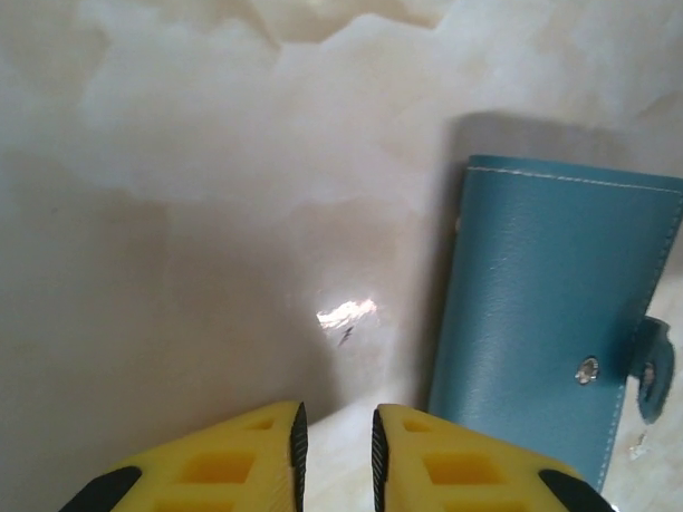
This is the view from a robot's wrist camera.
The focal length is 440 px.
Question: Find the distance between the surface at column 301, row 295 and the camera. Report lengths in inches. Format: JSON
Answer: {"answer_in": 3.5}

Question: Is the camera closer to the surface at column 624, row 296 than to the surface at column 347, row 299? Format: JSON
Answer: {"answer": false}

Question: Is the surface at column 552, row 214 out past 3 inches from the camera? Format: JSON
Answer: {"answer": true}

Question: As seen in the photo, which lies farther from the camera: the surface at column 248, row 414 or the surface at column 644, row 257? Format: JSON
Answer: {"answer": "surface at column 644, row 257"}

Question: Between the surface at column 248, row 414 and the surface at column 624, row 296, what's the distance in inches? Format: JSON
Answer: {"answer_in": 4.0}

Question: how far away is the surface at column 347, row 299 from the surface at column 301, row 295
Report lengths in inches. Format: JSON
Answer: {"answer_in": 0.4}

